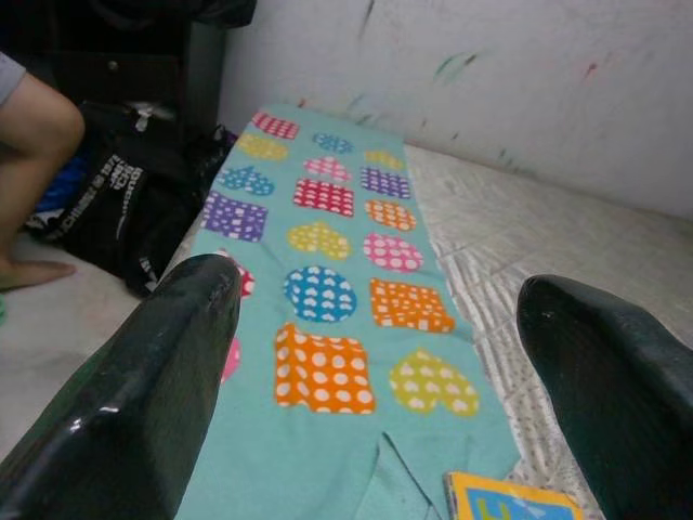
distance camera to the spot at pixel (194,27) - 38 inches.
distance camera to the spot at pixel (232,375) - 20 inches.
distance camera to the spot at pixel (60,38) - 38 inches.
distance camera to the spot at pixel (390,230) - 37 inches.
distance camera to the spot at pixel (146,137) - 43 inches.
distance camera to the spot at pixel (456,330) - 28 inches.
